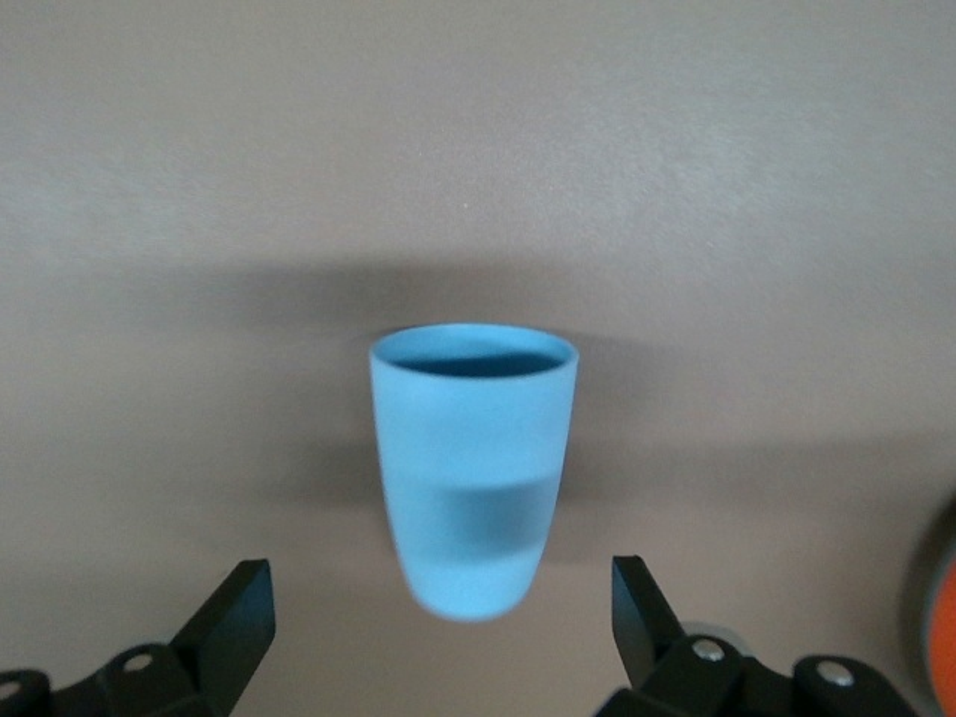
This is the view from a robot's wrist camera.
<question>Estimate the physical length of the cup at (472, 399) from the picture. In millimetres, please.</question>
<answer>124</answer>
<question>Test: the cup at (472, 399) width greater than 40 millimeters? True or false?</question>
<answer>True</answer>
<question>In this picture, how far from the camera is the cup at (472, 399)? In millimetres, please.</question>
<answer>198</answer>
